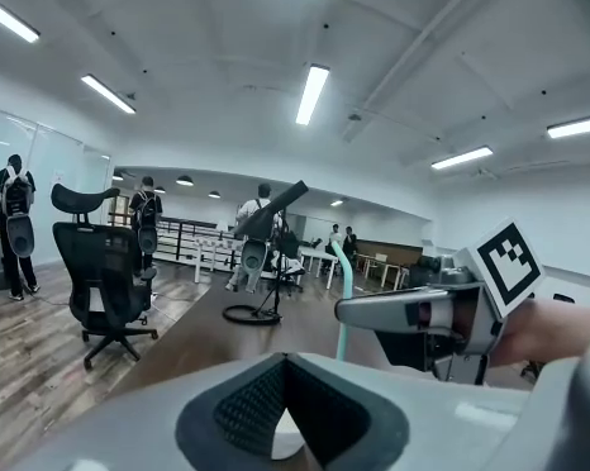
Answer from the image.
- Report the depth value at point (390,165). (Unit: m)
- 4.081 m.
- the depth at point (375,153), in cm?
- 400.7 cm.
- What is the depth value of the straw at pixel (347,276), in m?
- 0.195 m.
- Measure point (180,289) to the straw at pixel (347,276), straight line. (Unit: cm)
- 288.4 cm.
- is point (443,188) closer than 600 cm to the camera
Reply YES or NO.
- YES.
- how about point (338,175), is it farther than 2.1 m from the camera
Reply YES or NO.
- YES.
